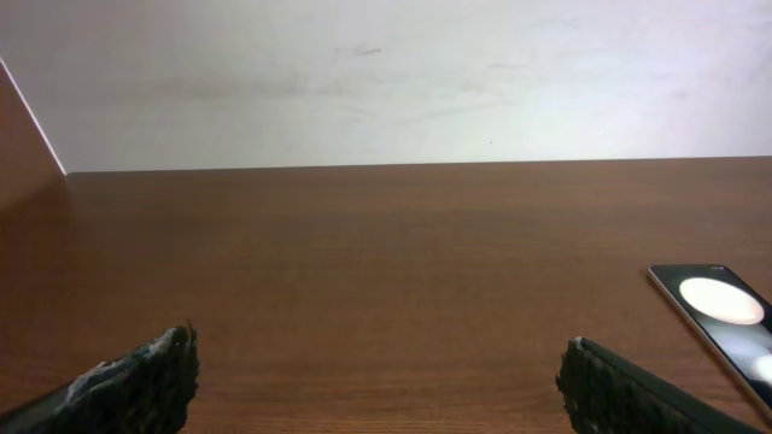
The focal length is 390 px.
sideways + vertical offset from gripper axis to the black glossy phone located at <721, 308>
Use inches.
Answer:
right 11.0 in and down 5.4 in
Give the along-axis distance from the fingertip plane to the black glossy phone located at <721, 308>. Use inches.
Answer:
7.4 in
